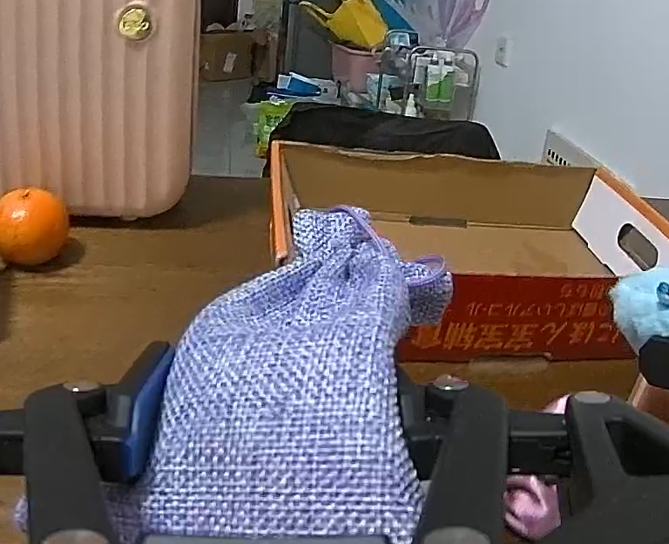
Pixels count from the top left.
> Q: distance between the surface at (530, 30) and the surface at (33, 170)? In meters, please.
1.62 meters
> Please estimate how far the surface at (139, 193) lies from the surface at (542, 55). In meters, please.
1.49 meters
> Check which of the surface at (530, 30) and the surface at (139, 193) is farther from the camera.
the surface at (530, 30)
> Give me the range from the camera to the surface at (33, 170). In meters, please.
0.50 meters
